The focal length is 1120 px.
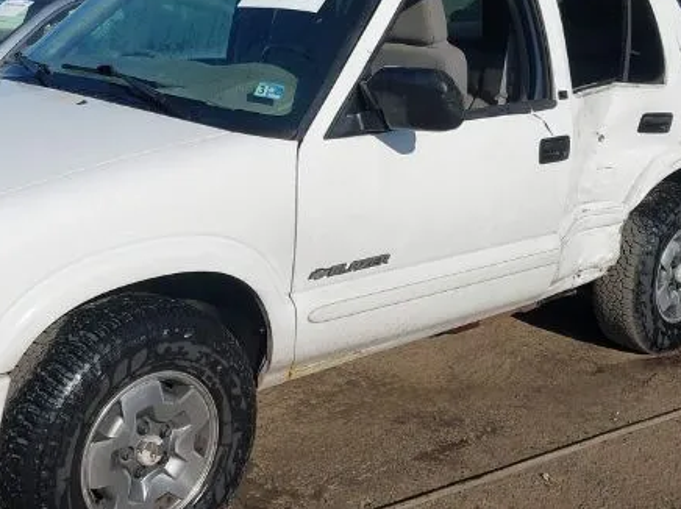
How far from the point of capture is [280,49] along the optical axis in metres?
3.89

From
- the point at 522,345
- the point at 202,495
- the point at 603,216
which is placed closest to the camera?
the point at 202,495

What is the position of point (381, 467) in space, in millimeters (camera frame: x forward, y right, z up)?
(4276, 152, -803)

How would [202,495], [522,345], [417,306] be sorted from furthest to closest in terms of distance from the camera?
[522,345] → [417,306] → [202,495]

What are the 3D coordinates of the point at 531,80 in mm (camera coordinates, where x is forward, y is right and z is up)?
(4486, 748, 687)

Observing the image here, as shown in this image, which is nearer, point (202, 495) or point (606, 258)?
point (202, 495)

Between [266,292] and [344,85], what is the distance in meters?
0.74

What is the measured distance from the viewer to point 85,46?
426cm

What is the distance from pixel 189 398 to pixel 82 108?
1062mm

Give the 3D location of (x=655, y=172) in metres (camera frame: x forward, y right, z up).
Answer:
(5.10, 1.38, 0.36)

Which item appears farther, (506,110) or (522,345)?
(522,345)

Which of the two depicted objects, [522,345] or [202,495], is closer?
[202,495]

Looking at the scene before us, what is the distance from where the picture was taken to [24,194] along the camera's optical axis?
300cm

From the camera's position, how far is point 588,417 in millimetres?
4886

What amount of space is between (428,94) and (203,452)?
1323 millimetres

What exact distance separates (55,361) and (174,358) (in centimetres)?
37

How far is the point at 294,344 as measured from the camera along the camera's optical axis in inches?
146

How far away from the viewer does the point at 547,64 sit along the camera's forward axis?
4487 millimetres

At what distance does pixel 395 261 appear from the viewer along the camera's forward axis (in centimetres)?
396

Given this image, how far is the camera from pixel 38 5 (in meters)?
8.32

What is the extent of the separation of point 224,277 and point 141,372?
1.48ft

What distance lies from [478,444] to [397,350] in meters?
1.08

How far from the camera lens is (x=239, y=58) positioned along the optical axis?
3935 millimetres
